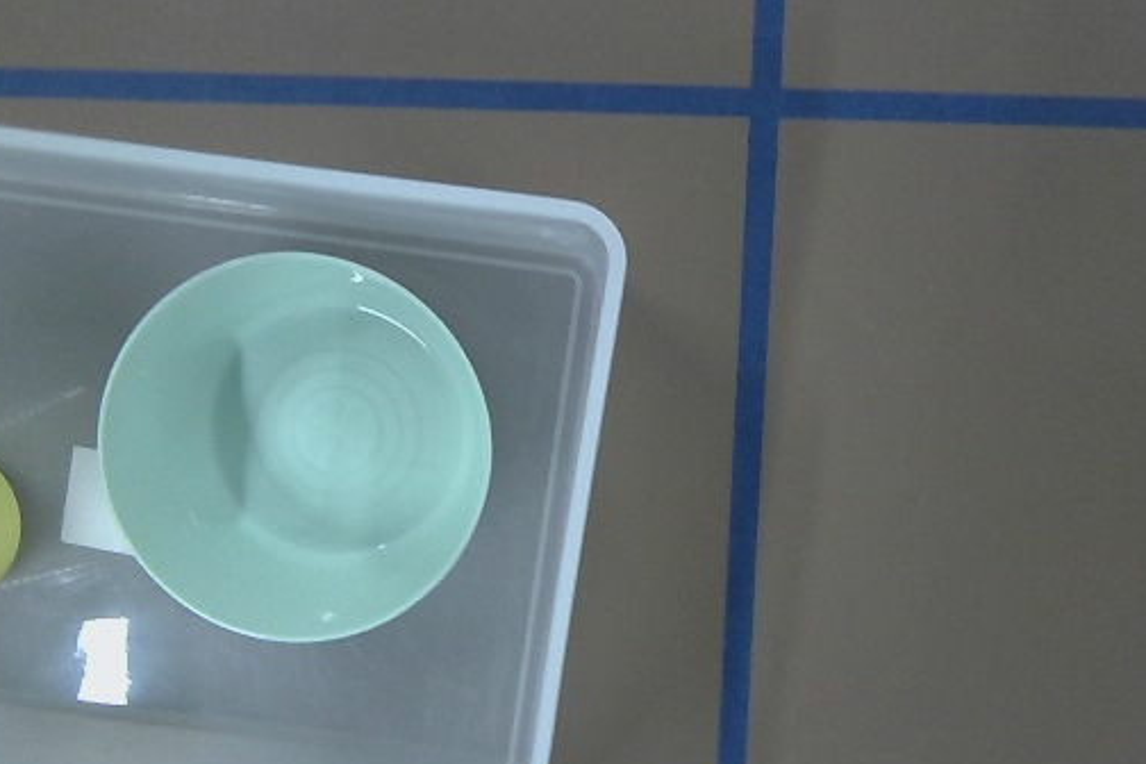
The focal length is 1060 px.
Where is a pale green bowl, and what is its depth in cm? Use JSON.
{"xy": [296, 430], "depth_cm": 35.8}
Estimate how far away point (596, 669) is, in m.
0.36
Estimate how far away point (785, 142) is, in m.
0.35
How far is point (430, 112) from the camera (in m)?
0.35
